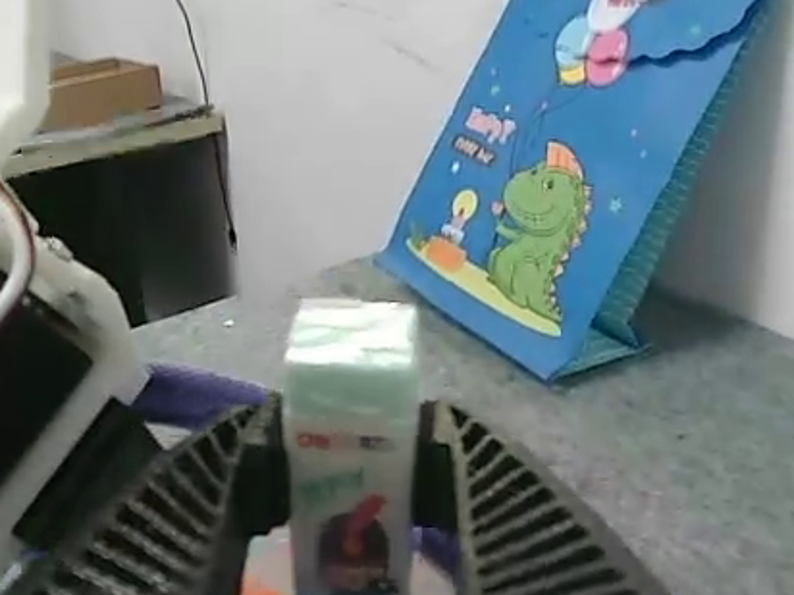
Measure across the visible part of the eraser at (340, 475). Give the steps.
True span ~ 1.7 cm
Opposite edges: (290, 475), (413, 475)
Span in the image = 413 - 290 = 123 px
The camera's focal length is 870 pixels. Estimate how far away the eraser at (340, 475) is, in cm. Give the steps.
Distance from the camera = focal length * true span / span in the image = 870 * 1.7 / 123 = 12.0 cm
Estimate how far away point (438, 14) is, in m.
0.731
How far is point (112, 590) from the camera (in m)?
0.085
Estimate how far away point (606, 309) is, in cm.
49.3
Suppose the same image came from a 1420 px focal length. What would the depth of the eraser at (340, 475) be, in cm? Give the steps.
Distance from the camera = focal length * true span / span in the image = 1420 * 1.7 / 123 = 19.6 cm
